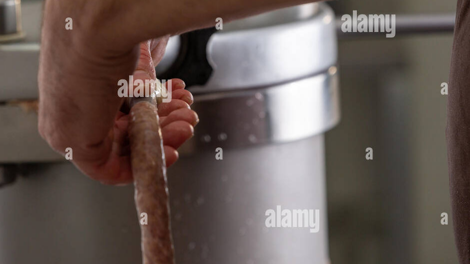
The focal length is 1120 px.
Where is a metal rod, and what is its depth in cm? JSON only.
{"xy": [409, 26], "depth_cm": 95.4}
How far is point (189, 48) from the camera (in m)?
0.766
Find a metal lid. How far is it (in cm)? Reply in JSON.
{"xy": [271, 49], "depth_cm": 84.0}
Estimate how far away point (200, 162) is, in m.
0.813
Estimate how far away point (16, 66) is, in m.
0.821
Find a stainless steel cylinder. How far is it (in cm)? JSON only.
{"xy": [207, 185], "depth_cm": 81.9}
